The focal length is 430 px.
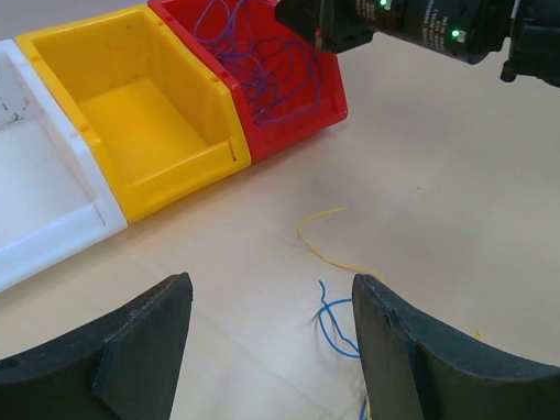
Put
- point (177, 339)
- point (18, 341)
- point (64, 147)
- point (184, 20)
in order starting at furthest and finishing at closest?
point (184, 20) → point (64, 147) → point (18, 341) → point (177, 339)

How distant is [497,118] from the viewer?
1.693 feet

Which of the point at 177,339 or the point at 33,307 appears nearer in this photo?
the point at 177,339

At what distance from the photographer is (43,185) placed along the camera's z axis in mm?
381

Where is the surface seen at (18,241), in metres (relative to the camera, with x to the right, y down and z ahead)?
(-0.182, 0.022, 0.300)

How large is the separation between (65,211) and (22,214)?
0.109ft

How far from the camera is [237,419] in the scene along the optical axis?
295 mm

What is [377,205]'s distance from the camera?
0.418 meters

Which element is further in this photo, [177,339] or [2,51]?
[2,51]

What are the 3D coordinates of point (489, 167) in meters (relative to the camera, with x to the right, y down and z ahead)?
(0.229, -0.046, 0.468)

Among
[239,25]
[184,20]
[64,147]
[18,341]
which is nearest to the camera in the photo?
[18,341]

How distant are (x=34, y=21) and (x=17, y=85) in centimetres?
9.5

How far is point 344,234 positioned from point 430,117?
204mm

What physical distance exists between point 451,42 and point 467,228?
20.3cm

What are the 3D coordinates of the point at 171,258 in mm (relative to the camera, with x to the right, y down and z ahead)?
(-90, 41, 357)

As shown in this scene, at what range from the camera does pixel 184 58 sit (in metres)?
0.383

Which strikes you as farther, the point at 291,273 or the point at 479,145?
the point at 479,145

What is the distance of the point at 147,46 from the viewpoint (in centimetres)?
43.1

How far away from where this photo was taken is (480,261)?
15.66 inches

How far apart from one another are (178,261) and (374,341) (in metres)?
0.265

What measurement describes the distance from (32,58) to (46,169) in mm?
93

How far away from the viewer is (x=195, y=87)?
1.280 feet

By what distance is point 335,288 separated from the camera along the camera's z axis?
362mm
